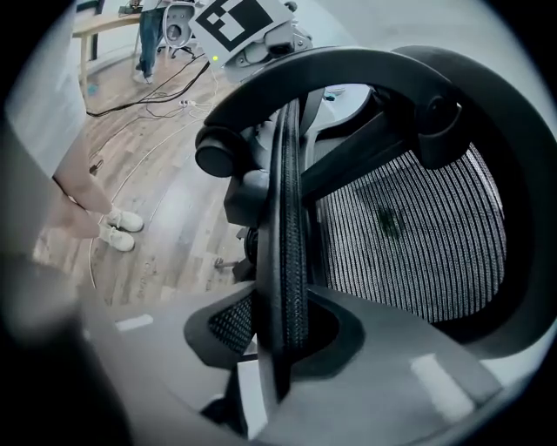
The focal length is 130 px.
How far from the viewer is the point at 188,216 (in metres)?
0.864

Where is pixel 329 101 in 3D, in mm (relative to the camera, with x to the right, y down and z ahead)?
(874, -2138, 1831)

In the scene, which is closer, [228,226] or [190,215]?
[190,215]

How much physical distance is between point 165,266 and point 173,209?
0.402 m

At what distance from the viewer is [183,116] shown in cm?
97.7

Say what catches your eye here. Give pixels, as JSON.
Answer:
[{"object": "wooden desk", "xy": [104, 24]}]

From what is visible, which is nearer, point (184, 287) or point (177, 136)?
point (184, 287)

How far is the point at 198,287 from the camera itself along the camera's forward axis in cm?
77.6

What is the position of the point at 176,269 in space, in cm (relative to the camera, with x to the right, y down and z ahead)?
(-70.5, 33.8, 71.6)

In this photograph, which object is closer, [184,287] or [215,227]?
[184,287]

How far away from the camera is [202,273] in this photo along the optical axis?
2.687 feet

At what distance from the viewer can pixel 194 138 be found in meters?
1.028

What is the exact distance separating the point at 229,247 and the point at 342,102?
2829mm

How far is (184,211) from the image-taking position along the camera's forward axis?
2.798 feet

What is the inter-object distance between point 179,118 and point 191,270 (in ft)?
4.829

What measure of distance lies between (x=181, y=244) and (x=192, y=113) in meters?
1.398

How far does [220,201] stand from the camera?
106.6cm

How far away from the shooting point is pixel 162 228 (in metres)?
0.723
